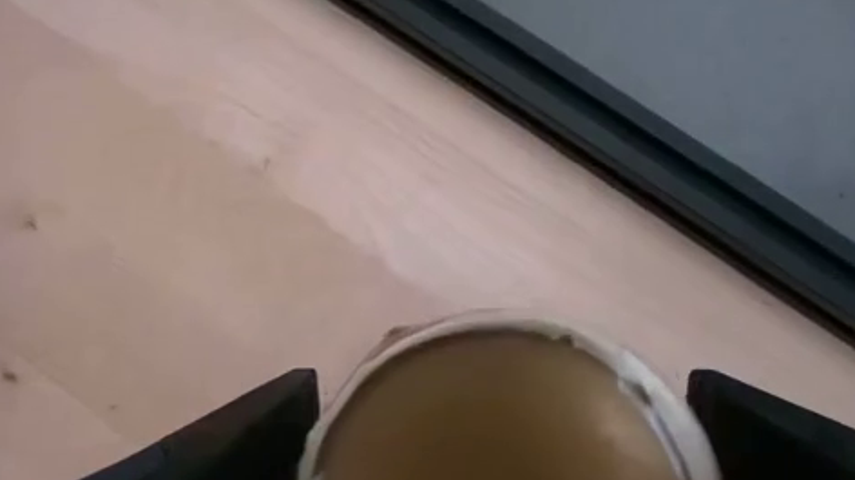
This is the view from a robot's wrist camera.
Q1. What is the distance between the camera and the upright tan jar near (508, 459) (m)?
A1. About 0.07 m.

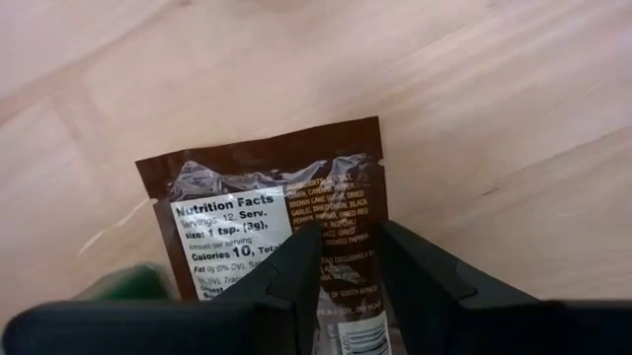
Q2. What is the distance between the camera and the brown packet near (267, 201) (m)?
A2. About 0.10 m.

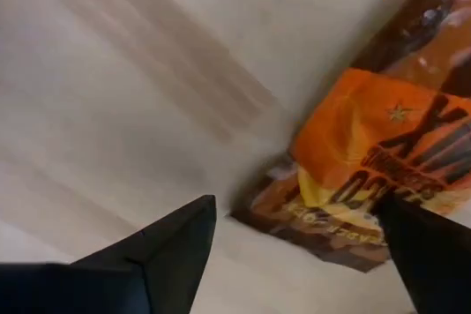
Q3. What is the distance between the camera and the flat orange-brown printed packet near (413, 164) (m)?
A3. About 0.09 m.

